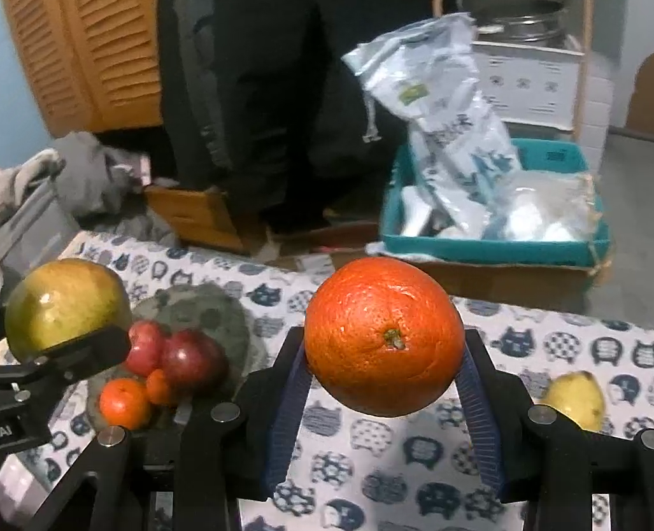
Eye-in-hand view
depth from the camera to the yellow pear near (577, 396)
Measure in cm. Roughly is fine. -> 28 centimetres
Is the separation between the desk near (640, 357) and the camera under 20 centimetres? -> nope
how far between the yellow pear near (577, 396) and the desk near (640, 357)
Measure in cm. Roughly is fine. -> 13 centimetres
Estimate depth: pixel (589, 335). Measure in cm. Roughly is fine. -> 35 centimetres
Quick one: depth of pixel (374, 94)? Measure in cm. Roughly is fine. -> 51 centimetres
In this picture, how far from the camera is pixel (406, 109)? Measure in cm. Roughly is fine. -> 52 centimetres
